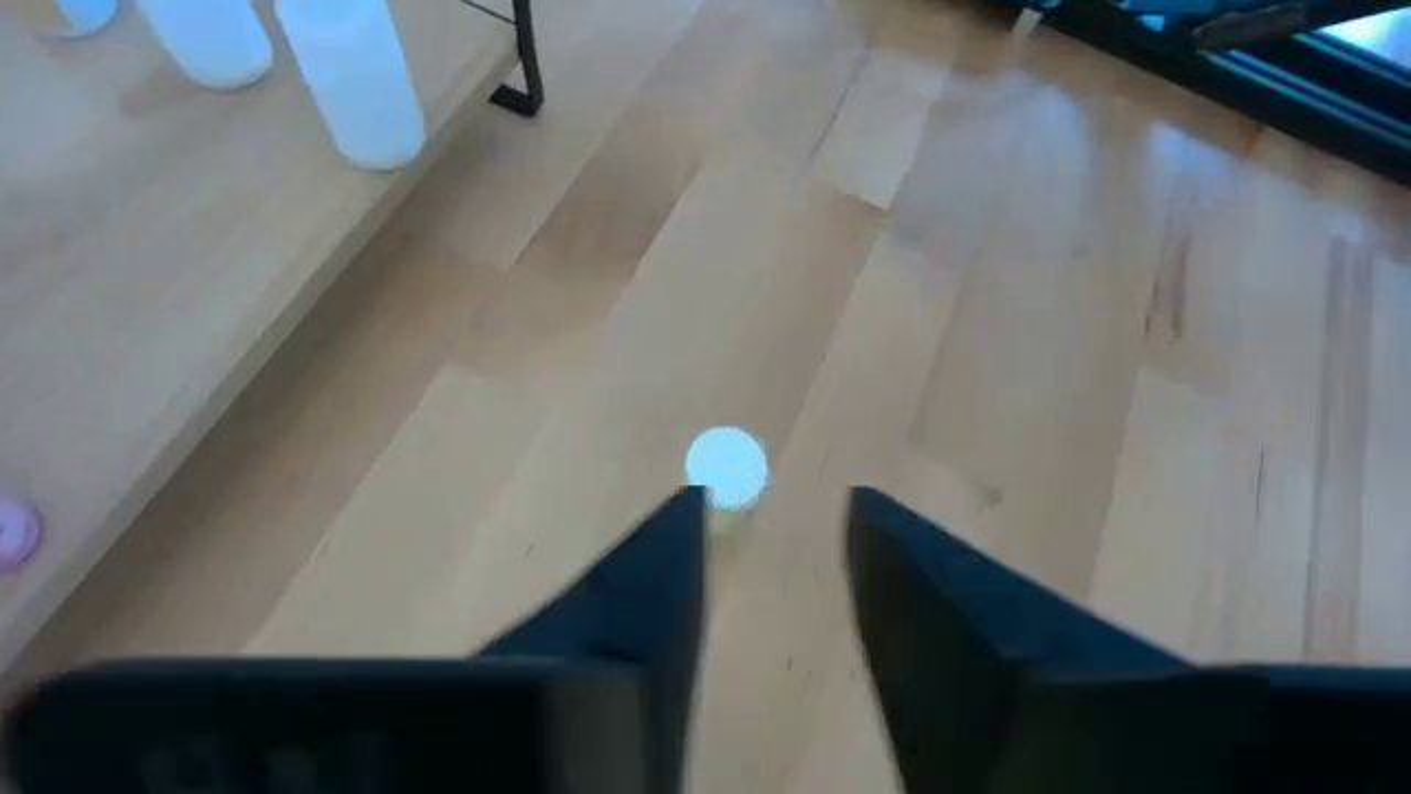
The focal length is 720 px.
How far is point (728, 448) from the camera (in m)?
0.228
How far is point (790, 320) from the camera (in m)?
0.324
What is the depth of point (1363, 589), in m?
0.317
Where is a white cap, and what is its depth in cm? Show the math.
Position in the image: (724, 468)
Opposite edges: (697, 437), (757, 497)
Apparent size = sqrt((757 - 697)**2 + (497 - 437)**2) = 85 px
Physical size ~ 2.7 cm
Distance from the camera = focal length * physical size / apparent size = 720 * 2.7 / 85 = 22.9 cm
